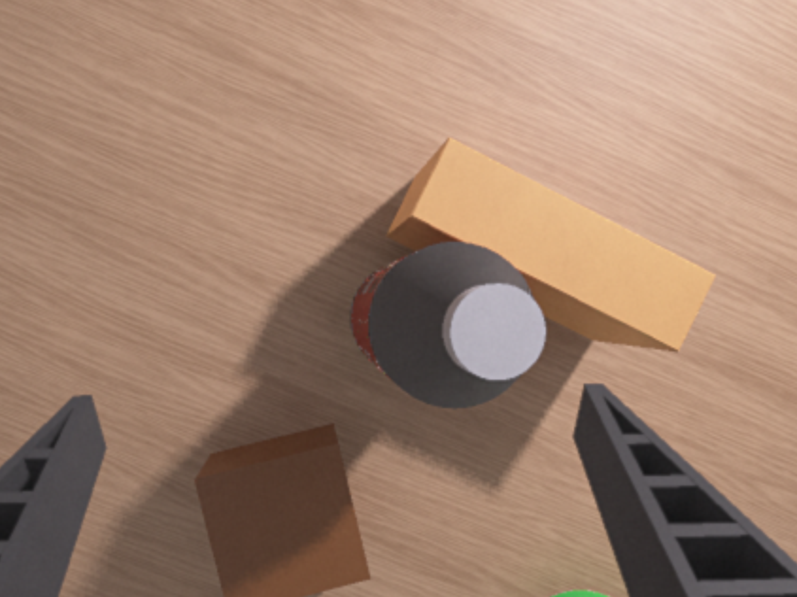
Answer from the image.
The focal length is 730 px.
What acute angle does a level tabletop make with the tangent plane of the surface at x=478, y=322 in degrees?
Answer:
around 0 degrees
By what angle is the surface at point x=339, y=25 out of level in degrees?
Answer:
around 0 degrees
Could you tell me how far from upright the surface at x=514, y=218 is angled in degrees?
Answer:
around 90 degrees
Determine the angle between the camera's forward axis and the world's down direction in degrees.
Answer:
around 7 degrees
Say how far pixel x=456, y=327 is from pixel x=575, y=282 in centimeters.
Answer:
around 14 cm
